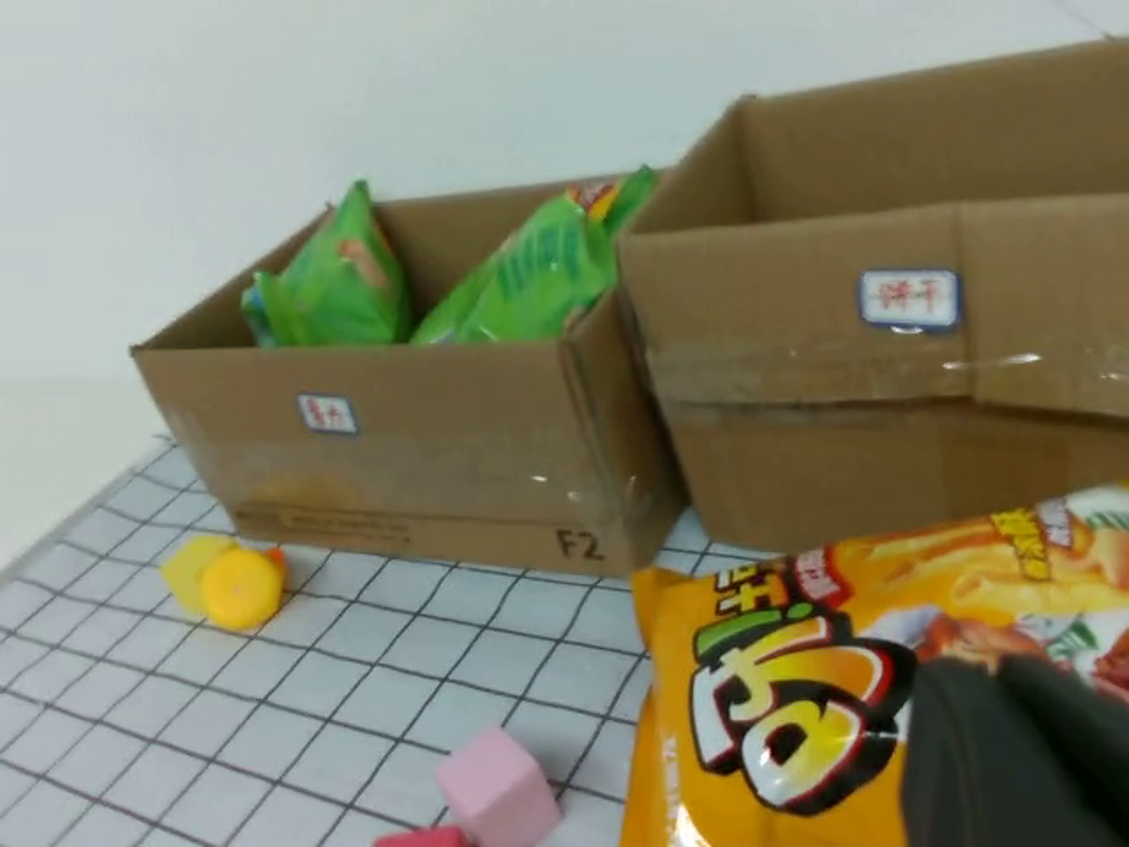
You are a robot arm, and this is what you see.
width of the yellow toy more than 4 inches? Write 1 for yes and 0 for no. 0
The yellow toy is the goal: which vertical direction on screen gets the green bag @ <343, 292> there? down
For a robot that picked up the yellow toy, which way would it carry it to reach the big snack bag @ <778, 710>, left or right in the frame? right
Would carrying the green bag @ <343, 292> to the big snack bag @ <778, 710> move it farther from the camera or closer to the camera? closer
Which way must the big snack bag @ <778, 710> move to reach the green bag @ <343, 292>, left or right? left
